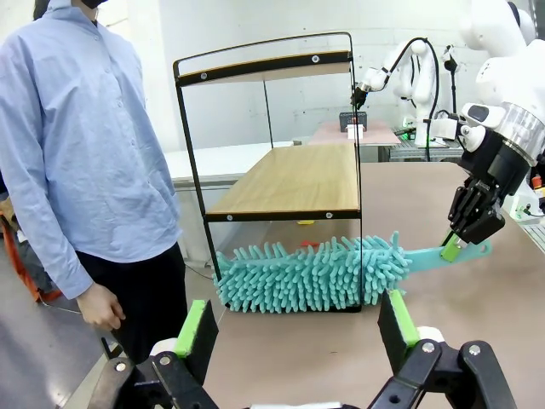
Looking through the camera, the surface at (269, 340) is about 0.389 meters away.
The camera's distance to the shelf at (289, 175) comes out to 0.503 meters.
The vector from the duster at (311, 274) to the shelf at (289, 175) has a length of 0.183 meters.
In this photo, of the duster at (311, 274) and the surface at (271, 393), the more distant one is the duster at (311, 274).
Along the camera's viewing axis, the surface at (265, 269) is 0.419 meters out.
